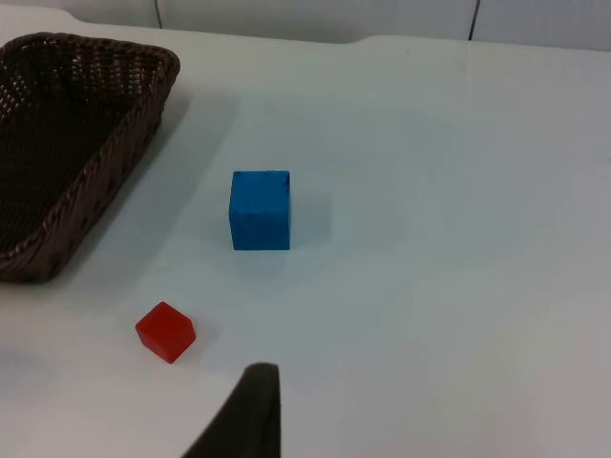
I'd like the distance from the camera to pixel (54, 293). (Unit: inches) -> Approximately 18.9 in.
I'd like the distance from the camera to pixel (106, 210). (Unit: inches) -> Approximately 21.3 in.
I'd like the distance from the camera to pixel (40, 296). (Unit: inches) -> Approximately 18.8 in.
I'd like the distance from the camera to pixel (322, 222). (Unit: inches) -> Approximately 20.9 in.
